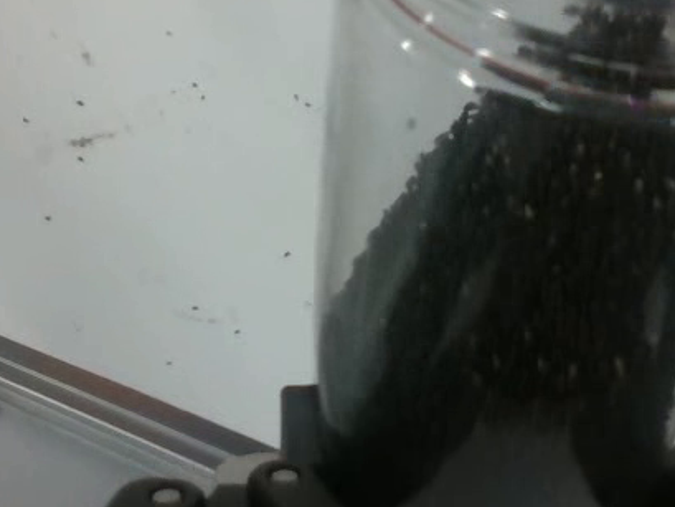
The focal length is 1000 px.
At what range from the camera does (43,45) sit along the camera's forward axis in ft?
1.48

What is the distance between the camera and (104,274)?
1.879ft

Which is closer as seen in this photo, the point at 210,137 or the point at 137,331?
the point at 210,137

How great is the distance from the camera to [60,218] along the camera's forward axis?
0.56 metres

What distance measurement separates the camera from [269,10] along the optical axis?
0.36 m

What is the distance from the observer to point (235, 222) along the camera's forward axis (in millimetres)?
459

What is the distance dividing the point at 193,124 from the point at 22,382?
56.4 cm

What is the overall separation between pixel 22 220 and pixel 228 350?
0.15 m

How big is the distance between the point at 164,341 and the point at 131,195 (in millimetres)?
120

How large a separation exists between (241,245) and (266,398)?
0.12 meters

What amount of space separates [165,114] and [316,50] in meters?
0.10

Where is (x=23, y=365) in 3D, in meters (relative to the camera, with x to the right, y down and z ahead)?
(-0.294, 0.106, 0.926)

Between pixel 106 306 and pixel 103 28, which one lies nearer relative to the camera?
pixel 103 28

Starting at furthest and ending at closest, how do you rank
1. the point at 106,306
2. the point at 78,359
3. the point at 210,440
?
the point at 210,440
the point at 78,359
the point at 106,306

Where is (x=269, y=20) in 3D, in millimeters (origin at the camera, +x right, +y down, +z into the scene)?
(-25, -84, 361)

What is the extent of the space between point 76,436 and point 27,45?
0.51 meters

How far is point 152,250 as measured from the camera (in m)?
0.52

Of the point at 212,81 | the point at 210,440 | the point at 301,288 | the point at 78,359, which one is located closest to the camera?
the point at 212,81

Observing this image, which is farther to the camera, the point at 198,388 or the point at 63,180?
the point at 198,388

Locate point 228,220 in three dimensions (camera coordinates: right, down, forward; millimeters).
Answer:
(-51, -15, 462)

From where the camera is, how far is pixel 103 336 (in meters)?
0.63

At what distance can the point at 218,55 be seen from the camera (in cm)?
38.9

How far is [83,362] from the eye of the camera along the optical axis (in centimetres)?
68.1
